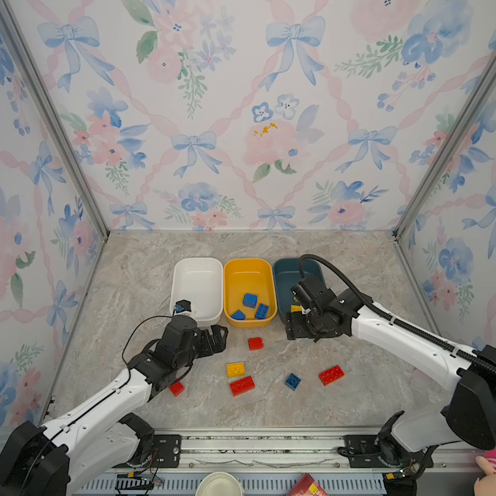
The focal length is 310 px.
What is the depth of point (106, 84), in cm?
84.8
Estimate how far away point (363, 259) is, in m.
1.154
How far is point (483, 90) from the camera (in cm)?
82.4
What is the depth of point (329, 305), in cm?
59.3
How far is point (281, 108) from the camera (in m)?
0.904
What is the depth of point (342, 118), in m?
0.922
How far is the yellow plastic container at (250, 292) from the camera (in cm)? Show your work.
Opposite edges: (250, 258), (250, 327)
True size: about 24.1 cm
Apparent size = 327 - 258 = 69 px
Distance from the camera = focal length * true size / apparent size = 310 * 24.1 / 69 = 108.3 cm
